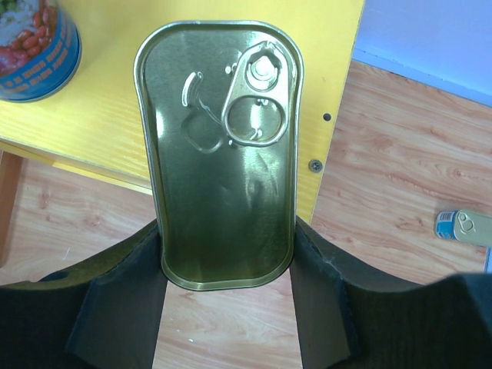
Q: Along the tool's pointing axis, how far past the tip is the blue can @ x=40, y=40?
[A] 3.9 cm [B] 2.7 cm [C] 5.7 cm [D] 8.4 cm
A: C
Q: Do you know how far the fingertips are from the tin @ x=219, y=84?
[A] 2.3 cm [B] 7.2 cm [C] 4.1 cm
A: B
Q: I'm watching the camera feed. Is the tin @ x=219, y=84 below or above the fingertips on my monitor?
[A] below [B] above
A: B
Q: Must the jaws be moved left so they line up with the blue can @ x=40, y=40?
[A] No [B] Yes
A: B
